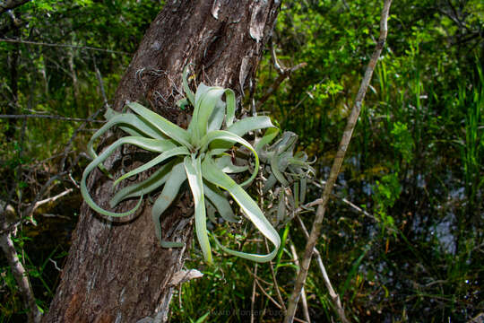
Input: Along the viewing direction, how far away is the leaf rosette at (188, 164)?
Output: 787mm
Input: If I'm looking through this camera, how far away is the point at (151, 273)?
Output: 869mm
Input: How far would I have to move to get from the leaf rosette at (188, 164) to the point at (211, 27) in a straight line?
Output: 326mm
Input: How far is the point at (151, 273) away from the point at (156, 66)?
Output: 420mm
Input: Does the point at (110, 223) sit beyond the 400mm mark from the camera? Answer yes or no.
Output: yes
